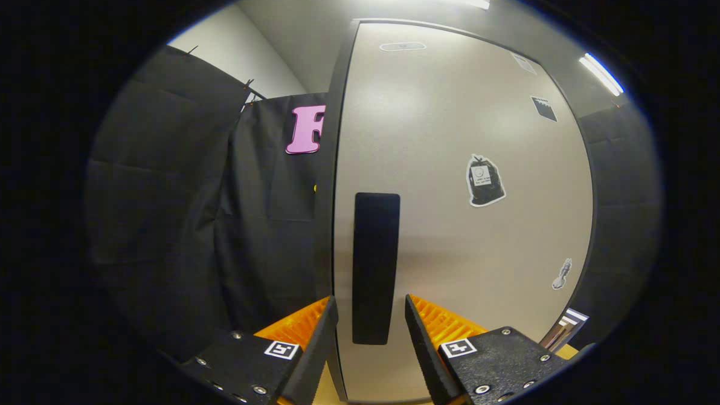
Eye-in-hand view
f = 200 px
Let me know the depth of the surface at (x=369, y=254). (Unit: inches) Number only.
5.9
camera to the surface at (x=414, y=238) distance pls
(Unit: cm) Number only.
15.1
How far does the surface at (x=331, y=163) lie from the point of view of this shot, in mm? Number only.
160
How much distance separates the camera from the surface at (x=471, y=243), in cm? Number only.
14.7
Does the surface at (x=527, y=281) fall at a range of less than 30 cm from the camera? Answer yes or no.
yes
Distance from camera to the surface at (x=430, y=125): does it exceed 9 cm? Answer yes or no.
yes
